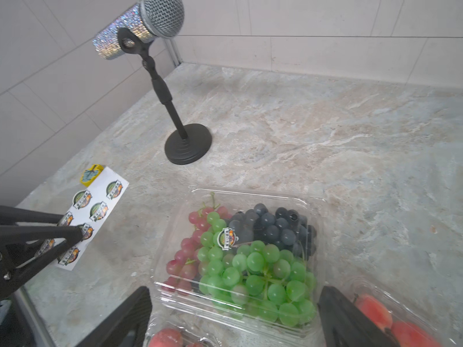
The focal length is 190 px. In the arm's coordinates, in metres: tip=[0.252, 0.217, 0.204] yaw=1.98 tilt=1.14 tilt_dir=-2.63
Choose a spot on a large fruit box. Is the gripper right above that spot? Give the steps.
Large fruit box: at (244, 255)
Where the gripper would land: (263, 323)
Error right in the picture ≈ -0.014 m
Error up in the picture ≈ 0.060 m
Picture right, in the arm's axes = (cos(yaw), sin(yaw)) = (cos(1.98), sin(1.98)) = (-0.398, 0.917)
Picture up, in the arm's axes = (-sin(yaw), cos(yaw)) = (-0.917, -0.398)
Move = error right × picture right + error up × picture up = -0.014 × (-0.398, 0.917) + 0.060 × (-0.917, -0.398) = (-0.049, -0.037) m
Goal = tip + move = (0.252, 0.217) + (-0.049, -0.037) = (0.203, 0.180) m
Length of the move = √((-0.049)² + (-0.037)²) = 0.061 m
Lined up (within 0.02 m)? 0.061 ≥ 0.02, so no
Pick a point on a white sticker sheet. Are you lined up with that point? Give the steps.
White sticker sheet: at (94, 210)
Where the gripper would land: (263, 323)
Error right in the picture ≈ -0.180 m
Error up in the picture ≈ 0.099 m
Picture right, in the arm's axes = (cos(yaw), sin(yaw)) = (cos(1.98), sin(1.98)) = (-0.398, 0.917)
Picture up, in the arm's axes = (-sin(yaw), cos(yaw)) = (-0.917, -0.398)
Move = error right × picture right + error up × picture up = -0.180 × (-0.398, 0.917) + 0.099 × (-0.917, -0.398) = (-0.019, -0.204) m
Goal = tip + move = (0.252, 0.217) + (-0.019, -0.204) = (0.233, 0.013) m
Length of the move = √((-0.019)² + (-0.204)²) = 0.205 m
Lined up (within 0.02 m)? 0.205 ≥ 0.02, so no
